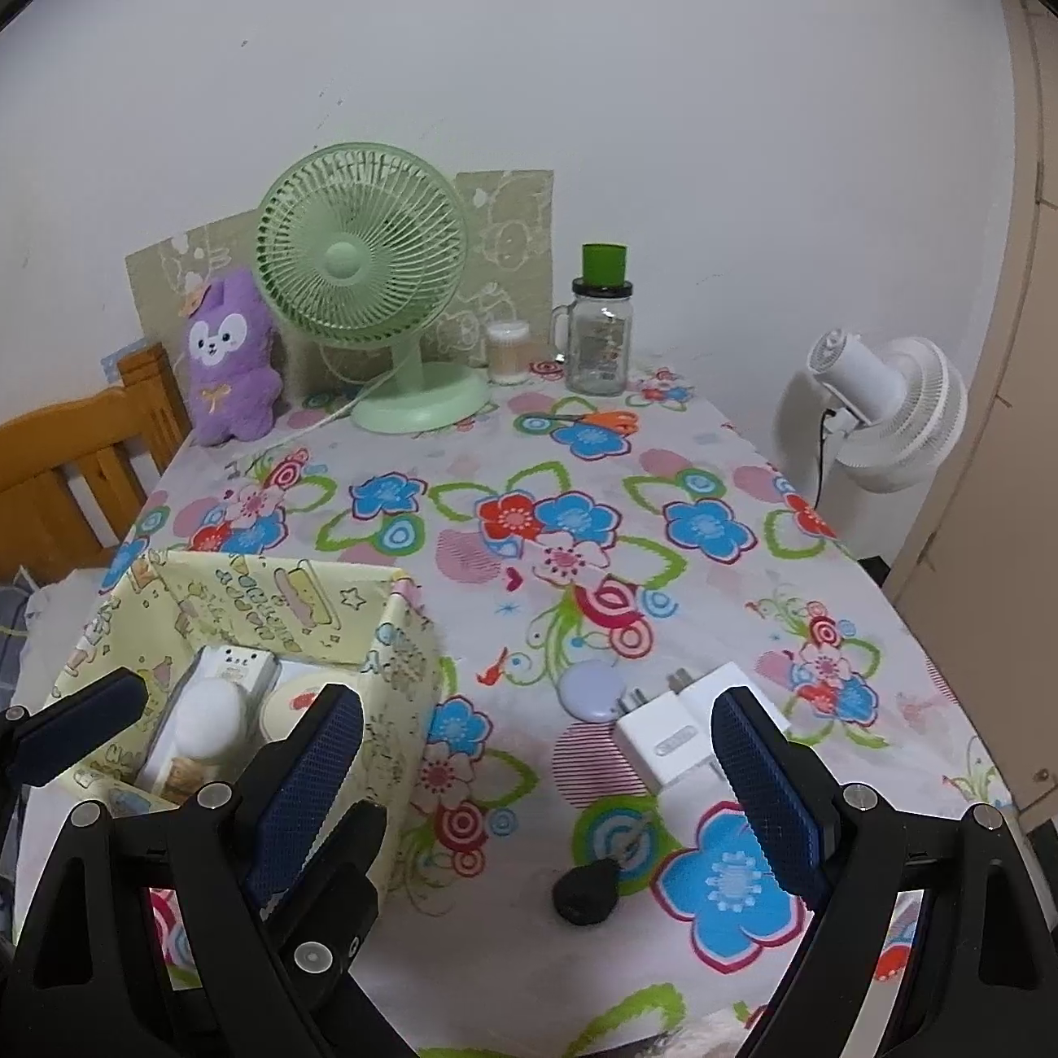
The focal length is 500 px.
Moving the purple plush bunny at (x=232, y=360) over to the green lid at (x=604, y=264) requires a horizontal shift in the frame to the right.
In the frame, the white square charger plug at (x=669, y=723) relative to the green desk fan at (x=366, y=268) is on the right.
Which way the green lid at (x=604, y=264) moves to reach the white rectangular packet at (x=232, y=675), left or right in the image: left.
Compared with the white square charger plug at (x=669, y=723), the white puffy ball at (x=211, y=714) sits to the left in the photo.
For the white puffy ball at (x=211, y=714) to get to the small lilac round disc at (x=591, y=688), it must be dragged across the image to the right.
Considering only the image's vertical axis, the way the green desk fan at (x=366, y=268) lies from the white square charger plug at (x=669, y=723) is up.
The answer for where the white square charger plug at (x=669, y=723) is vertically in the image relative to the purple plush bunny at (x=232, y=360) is down.
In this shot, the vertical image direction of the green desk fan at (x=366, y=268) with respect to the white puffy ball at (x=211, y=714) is up.
